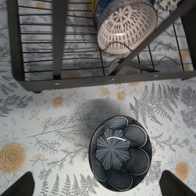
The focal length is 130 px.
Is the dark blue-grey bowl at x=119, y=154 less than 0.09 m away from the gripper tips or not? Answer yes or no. No.
